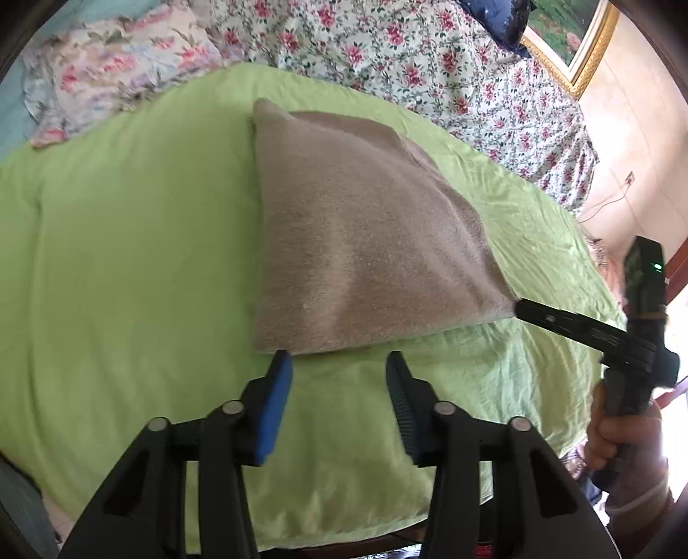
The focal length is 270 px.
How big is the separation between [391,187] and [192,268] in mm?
163

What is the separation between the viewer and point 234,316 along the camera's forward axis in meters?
0.158

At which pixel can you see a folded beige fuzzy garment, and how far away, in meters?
[356, 232], 0.166 meters

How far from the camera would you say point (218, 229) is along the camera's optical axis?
0.191 m

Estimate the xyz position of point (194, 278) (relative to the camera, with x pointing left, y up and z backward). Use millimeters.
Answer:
(98, 7, -161)

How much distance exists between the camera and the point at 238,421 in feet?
0.229

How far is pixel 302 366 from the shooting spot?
0.151 meters

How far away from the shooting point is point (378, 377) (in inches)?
6.43

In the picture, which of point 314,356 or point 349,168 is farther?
point 349,168

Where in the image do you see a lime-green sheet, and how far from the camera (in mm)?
(128, 257), 147 mm

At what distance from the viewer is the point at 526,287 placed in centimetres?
32.3

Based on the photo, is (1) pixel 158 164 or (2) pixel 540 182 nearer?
(1) pixel 158 164

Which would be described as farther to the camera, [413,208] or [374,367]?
[413,208]

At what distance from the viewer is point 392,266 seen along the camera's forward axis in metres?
0.170

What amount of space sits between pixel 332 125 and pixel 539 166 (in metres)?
0.779

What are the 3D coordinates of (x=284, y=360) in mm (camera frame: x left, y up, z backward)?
(23, -30, -107)

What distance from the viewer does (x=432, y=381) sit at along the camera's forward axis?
17.1 cm

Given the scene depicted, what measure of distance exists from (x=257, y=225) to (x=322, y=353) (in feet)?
0.387

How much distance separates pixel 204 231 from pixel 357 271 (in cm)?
12.3
